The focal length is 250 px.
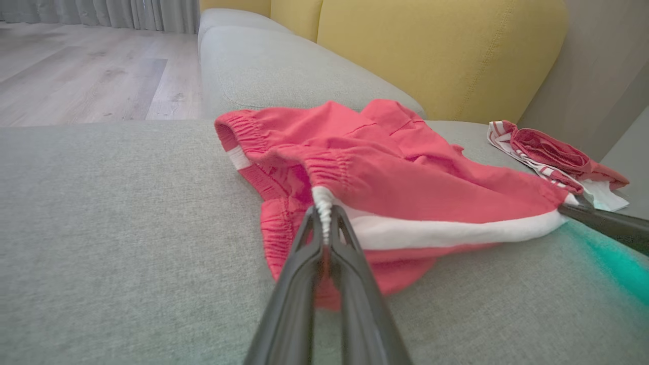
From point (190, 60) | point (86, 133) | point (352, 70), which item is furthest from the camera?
point (190, 60)

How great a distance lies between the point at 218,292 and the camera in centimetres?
13.2

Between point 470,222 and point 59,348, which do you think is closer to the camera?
point 59,348

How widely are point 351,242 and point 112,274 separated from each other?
0.437 feet

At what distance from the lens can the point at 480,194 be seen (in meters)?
0.208

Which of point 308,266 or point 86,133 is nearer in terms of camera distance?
point 308,266

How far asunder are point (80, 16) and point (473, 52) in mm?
3605

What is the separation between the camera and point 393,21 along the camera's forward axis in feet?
2.757

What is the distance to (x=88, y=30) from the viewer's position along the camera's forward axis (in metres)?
2.212

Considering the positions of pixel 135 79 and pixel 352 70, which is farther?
pixel 135 79

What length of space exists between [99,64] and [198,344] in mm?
2119

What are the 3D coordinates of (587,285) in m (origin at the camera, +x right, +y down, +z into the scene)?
(0.214, 0.074, 0.189)

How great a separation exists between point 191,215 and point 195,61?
7.040 ft

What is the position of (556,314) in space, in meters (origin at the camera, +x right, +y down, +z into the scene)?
(0.160, 0.083, 0.162)

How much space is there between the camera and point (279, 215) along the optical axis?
0.154m

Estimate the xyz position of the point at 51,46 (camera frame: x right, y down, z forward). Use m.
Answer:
(-1.970, -1.066, 1.654)

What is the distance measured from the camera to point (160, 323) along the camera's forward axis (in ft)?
0.381

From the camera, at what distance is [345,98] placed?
575 millimetres

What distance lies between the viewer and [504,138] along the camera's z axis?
39.1 centimetres

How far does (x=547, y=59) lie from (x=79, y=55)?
251.2 cm

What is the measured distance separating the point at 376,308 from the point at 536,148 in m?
0.418

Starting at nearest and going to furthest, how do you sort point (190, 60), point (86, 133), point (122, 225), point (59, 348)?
point (59, 348)
point (122, 225)
point (86, 133)
point (190, 60)

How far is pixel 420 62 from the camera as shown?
29.46 inches
